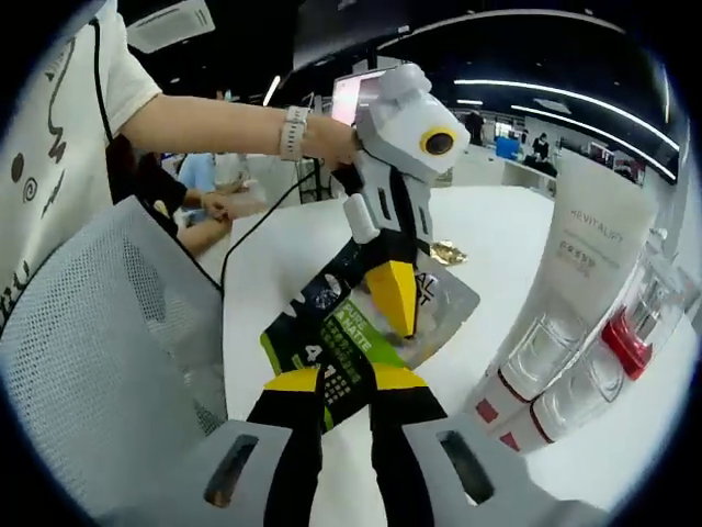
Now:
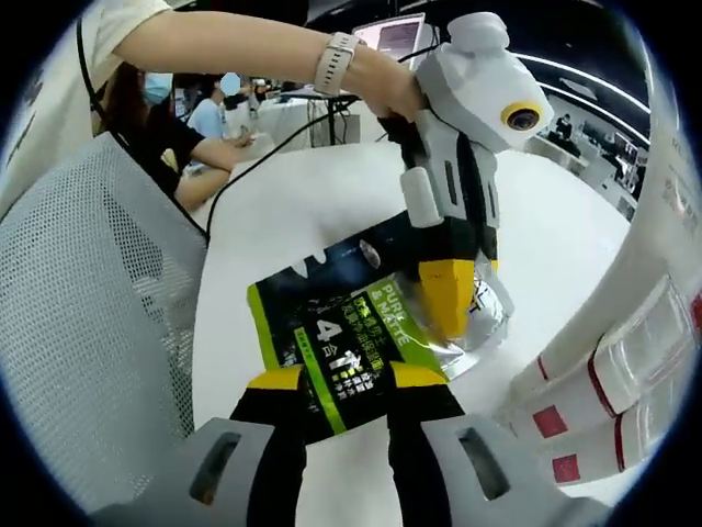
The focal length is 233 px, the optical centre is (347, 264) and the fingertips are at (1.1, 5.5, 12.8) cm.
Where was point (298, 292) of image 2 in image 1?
[290, 328]
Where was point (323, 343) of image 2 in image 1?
[311, 363]
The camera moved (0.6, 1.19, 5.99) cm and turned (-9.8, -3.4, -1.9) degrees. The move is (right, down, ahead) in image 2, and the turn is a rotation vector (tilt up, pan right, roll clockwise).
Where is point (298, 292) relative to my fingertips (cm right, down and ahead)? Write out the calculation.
Match in image 1: (290, 328)
Lens distortion: too large to triangulate
Depth ≈ 16.0 cm
Right of the camera = (x - centre x) × depth / focal length = (298 - 347) × 16.0 / 233 = -3.4 cm
Down from the camera = (y - centre y) × depth / focal length = (292 - 264) × 16.0 / 233 = 1.9 cm
From the fingertips = (right, down, depth) - fingertips = (-3.4, 1.9, 16.0) - (1.1, 5.5, 12.8) = (-4.5, -3.6, 3.2) cm
Would closing now pinch that exact spot? no
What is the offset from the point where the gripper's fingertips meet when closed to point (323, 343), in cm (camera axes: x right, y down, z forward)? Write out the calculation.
Match in image 1: (311, 363)
Lens distortion: too large to triangulate
Depth ≈ 13.4 cm
Right of the camera ≈ -1.5 cm
Down from the camera ≈ 4.7 cm
From the fingertips = (right, down, depth) - fingertips = (-1.5, 4.7, 13.4) - (1.1, 5.5, 12.8) = (-2.6, -0.8, 0.6) cm
Would closing now pinch that exact spot? maybe
